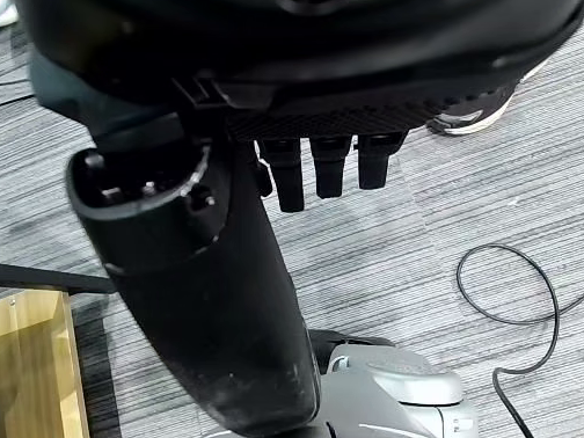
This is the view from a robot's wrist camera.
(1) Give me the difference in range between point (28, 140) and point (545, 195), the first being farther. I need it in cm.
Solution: 23 cm.
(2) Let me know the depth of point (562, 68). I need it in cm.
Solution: About 59 cm from the camera.
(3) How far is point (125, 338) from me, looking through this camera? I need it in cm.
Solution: 62 cm or so.
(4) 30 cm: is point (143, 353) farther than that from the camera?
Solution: yes
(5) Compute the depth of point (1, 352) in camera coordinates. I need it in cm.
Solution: The depth is 59 cm.
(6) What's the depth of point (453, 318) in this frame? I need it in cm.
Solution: Somewhere near 54 cm.
